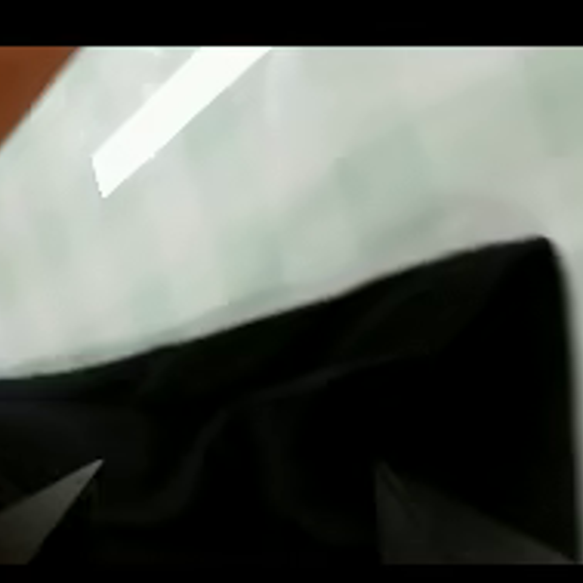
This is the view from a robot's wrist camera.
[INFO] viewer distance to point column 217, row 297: 35.2 cm
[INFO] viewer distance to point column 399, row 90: 27.9 cm
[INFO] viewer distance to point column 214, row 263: 35.3 cm
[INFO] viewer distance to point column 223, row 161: 34.4 cm
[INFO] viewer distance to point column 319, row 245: 30.6 cm
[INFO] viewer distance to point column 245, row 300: 33.7 cm
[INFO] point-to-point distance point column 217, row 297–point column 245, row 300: 2.1 cm
